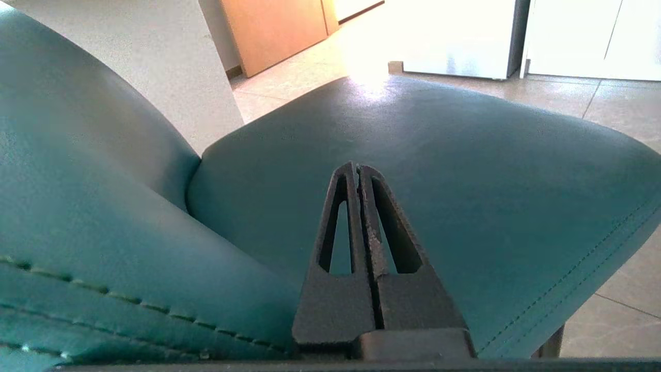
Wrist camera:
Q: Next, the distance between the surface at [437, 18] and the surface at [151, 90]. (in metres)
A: Roughly 1.479 m.
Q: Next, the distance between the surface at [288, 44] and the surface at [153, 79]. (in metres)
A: Roughly 1.810 m.
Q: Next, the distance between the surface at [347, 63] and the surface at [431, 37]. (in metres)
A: Roughly 0.706 m.
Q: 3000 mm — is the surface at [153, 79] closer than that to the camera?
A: Yes.
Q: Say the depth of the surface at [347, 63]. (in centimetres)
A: Maybe 240.7 cm.
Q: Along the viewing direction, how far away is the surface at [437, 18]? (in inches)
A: Maybe 70.3 in.
